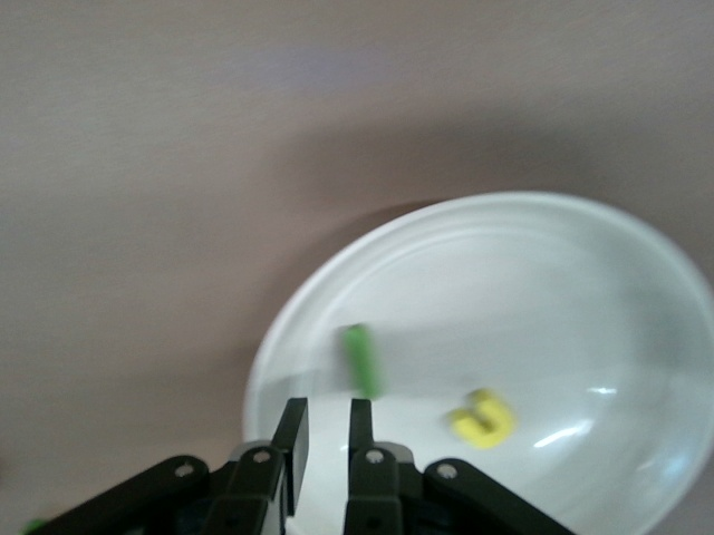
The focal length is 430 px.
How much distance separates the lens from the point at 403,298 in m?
0.182

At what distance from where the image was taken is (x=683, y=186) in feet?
0.575

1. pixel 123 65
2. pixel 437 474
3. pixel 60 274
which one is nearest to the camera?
pixel 437 474

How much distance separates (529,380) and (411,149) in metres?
0.117

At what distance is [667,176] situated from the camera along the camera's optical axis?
17.4 centimetres

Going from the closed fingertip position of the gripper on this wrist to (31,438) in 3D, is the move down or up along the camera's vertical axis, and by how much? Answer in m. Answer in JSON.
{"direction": "down", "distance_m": 0.022}

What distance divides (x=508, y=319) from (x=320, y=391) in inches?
3.47

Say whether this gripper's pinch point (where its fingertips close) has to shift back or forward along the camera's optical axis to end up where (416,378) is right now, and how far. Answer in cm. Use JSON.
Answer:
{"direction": "forward", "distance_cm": 3.1}

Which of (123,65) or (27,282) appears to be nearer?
(123,65)

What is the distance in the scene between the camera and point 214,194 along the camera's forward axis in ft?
0.563

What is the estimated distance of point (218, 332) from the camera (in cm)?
19.0

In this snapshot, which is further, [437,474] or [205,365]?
[205,365]

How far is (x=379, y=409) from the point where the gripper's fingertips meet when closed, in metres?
0.041

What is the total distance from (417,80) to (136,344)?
16.3 centimetres

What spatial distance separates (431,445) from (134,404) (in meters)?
0.141

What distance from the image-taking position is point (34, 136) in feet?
0.536

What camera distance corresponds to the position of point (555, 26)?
15.6 centimetres

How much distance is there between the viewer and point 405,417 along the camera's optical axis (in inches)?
7.91

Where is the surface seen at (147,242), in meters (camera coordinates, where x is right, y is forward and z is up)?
(-0.087, 0.177, 0.011)

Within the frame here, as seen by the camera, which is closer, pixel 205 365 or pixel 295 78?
pixel 295 78

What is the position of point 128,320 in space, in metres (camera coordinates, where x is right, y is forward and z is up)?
(-0.101, 0.187, -0.022)

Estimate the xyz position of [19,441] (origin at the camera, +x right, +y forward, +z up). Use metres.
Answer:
(-0.163, 0.205, -0.083)

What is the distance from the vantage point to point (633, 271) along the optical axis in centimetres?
16.9

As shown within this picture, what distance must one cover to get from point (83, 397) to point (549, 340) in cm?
21.4

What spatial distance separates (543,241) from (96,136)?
0.178 m

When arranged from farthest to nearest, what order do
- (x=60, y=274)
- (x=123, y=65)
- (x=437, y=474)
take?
(x=60, y=274), (x=123, y=65), (x=437, y=474)

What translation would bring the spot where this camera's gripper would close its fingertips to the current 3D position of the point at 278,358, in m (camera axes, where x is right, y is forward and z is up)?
(-0.021, 0.006, 0.025)
